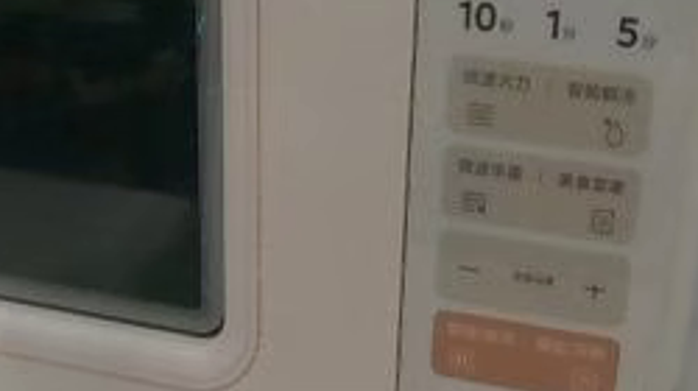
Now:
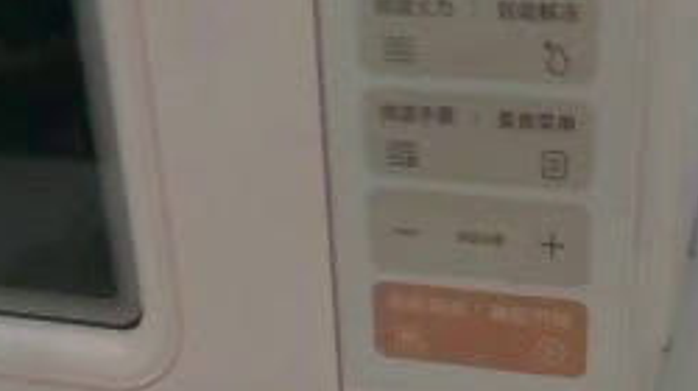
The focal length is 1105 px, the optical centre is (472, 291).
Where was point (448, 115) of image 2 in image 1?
[516, 173]
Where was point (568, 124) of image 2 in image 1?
[618, 188]
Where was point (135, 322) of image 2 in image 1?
[216, 331]
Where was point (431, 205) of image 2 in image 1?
[493, 247]
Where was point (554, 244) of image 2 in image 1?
[596, 288]
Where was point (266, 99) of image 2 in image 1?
[360, 146]
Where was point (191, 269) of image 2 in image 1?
[274, 288]
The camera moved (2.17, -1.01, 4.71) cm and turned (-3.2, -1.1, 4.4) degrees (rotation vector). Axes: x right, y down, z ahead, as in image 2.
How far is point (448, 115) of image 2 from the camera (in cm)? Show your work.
Same point in image 1: (516, 173)
Lens distortion: small
Corrected for the turn = (516, 173) rotated by (3.2, 1.1, -4.4) degrees = (526, 106)
Shift in x = 526 - 448 = 78 px
Pixels from centre = 526 - 472 = 54 px
Depth = (focal length * move right - pixels from centre * move ahead) / shift = (1105 * 2.17 - 54 * 4.71) / 78 = (2397.85 - 254.34) / 78 = 2143.51 / 78 = 27.5 cm
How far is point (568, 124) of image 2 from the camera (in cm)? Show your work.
Same point in image 1: (618, 188)
Lens distortion: small
Corrected for the turn = (618, 188) rotated by (3.2, 1.1, -4.4) degrees = (630, 113)
Shift in x = 630 - 568 = 62 px
Pixels from centre = 630 - 472 = 158 px
Depth = (focal length * move right - pixels from centre * move ahead) / shift = (1105 * 2.17 - 158 * 4.71) / 62 = (2397.85 - 744.18) / 62 = 1653.67 / 62 = 26.7 cm
